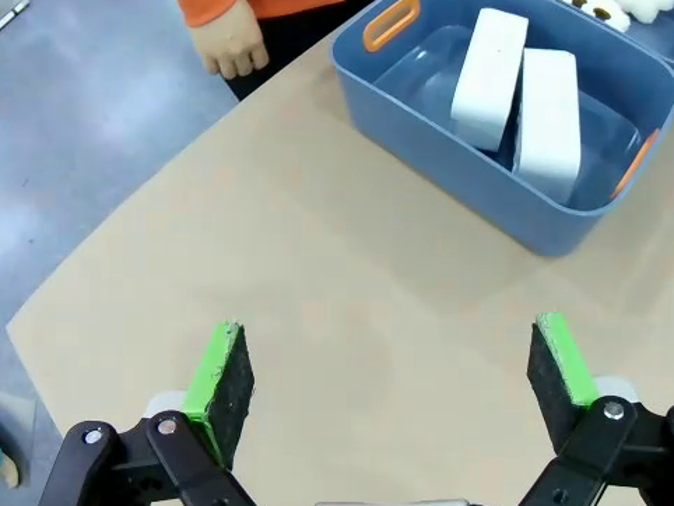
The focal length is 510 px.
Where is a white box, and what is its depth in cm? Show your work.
Pixel: (490, 76)
Opposite edges: (462, 71), (515, 87)
Span in the image = sqrt((515 - 462)^2 + (87 - 71)^2) = 55 px
Physical span ≈ 4.8 cm
Depth = focal length * physical span / span in the image = 510 * 4.8 / 55 = 44.5 cm
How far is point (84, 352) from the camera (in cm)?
39.5
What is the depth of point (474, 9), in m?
0.527
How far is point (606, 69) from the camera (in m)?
0.456
